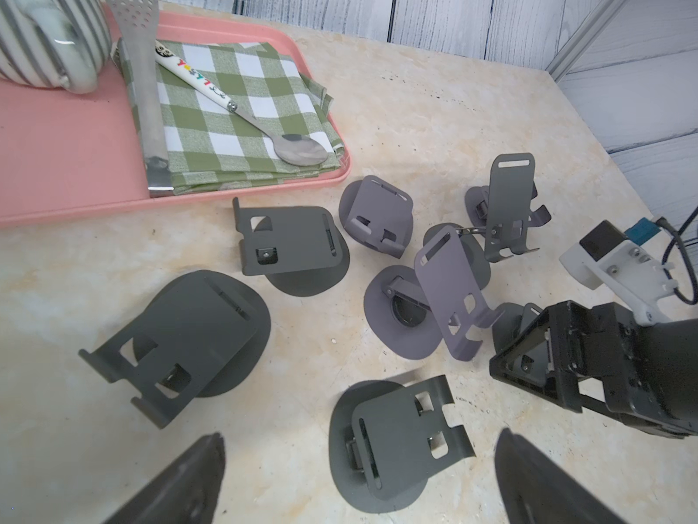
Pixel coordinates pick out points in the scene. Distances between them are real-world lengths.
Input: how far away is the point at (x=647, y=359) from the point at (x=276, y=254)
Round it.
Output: 25 cm
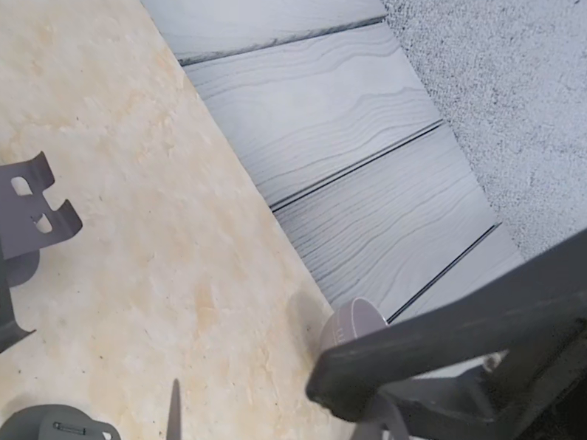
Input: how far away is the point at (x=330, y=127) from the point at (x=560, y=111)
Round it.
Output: 23 cm
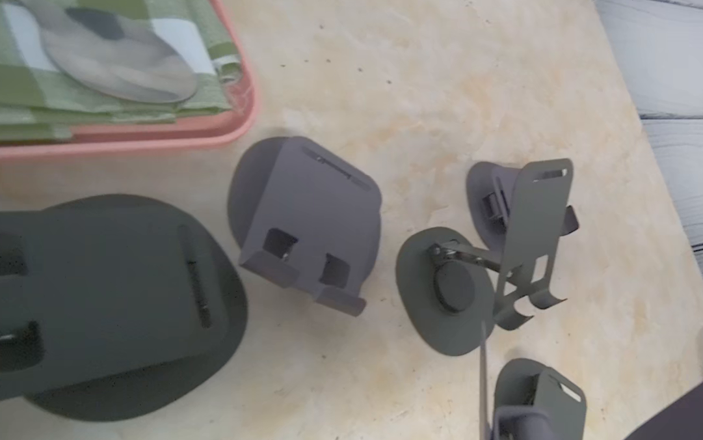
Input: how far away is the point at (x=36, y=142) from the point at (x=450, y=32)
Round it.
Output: 31 cm
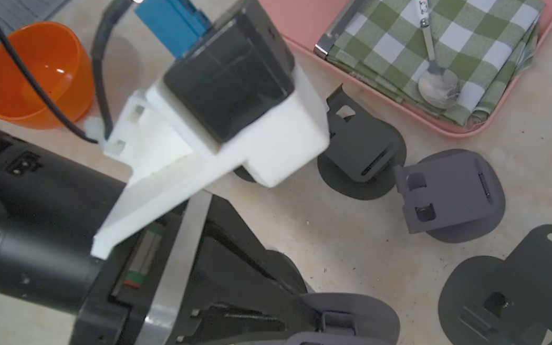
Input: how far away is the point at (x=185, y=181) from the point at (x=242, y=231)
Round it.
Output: 5 cm
